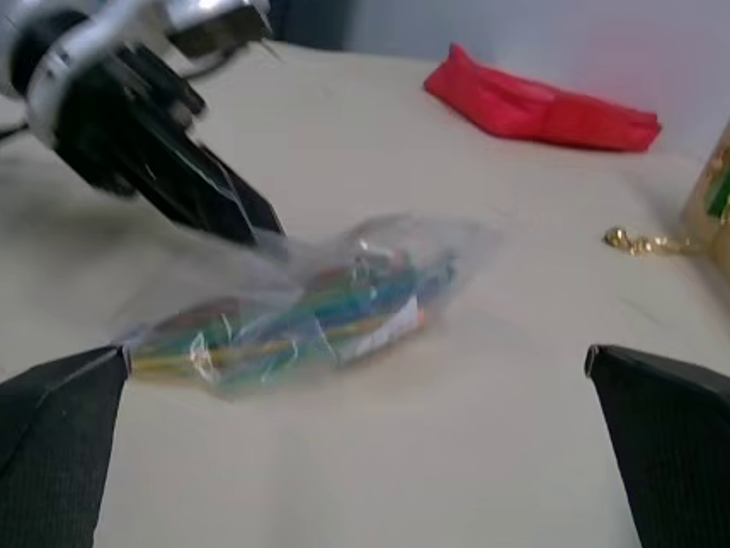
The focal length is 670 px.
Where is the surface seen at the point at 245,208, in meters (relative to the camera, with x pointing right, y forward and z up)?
(-0.052, 0.292, 0.028)

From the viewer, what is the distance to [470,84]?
0.72 meters

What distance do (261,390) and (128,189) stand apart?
0.366 feet

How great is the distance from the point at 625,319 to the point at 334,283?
0.20 meters

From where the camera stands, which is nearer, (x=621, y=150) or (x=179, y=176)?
(x=179, y=176)

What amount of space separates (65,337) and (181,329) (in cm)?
4.7

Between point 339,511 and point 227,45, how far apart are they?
20.2cm

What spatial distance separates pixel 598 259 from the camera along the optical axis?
481 mm

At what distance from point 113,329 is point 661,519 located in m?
0.24

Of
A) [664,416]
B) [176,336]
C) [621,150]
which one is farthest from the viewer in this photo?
[621,150]

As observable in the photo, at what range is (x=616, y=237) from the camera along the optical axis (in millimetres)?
508

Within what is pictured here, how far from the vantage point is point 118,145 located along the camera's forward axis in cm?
28.0

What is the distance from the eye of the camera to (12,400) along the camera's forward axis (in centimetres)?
6.8

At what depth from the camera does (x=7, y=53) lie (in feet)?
0.93

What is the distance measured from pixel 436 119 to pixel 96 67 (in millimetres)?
506

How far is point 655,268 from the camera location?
0.49m

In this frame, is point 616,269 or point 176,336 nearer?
point 176,336

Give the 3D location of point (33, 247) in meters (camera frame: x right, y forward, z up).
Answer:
(-0.159, 0.312, 0.013)

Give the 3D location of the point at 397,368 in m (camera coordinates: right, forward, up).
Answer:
(0.015, 0.310, -0.044)

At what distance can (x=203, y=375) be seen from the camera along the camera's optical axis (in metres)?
0.27

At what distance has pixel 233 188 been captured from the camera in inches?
11.43

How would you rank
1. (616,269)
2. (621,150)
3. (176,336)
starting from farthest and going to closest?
(621,150) > (616,269) > (176,336)

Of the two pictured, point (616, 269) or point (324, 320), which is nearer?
point (324, 320)
